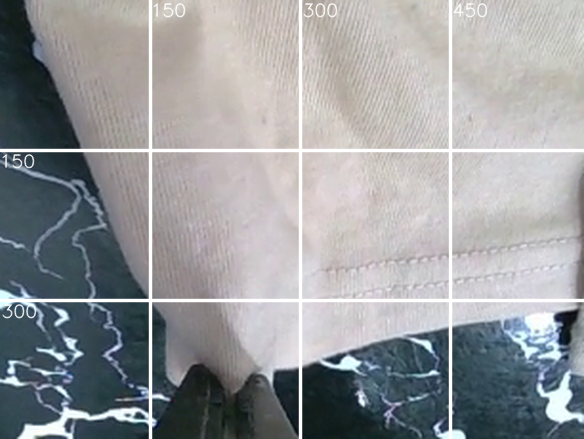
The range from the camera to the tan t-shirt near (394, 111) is 14 centimetres.
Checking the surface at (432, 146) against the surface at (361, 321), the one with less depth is the surface at (432, 146).
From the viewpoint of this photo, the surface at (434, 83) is 14 centimetres away.
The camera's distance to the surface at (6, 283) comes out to 16 centimetres.
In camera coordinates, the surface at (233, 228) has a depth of 14 centimetres.
